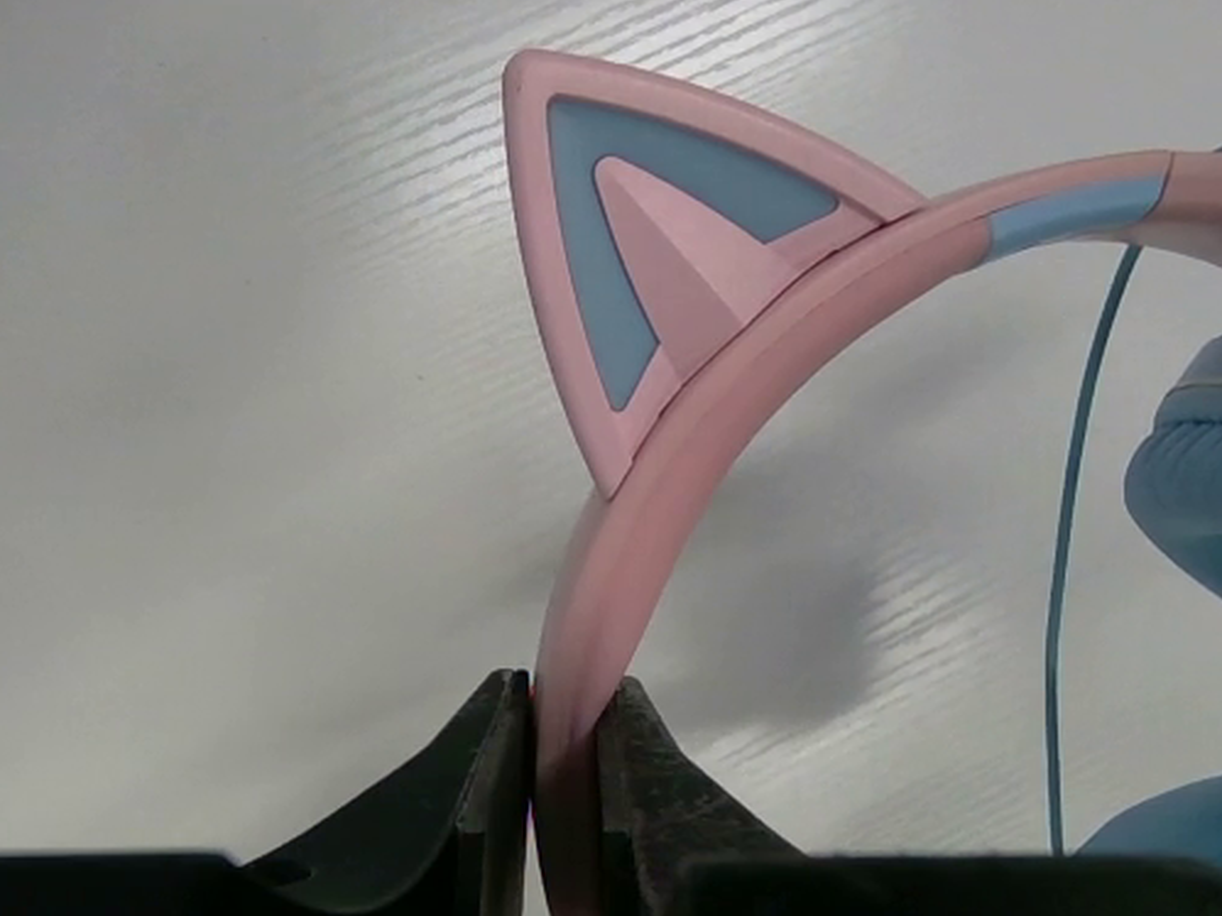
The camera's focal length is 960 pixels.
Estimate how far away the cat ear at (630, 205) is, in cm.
11.4
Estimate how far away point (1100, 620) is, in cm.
29.7
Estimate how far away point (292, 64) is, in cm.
23.7
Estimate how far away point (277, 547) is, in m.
0.254
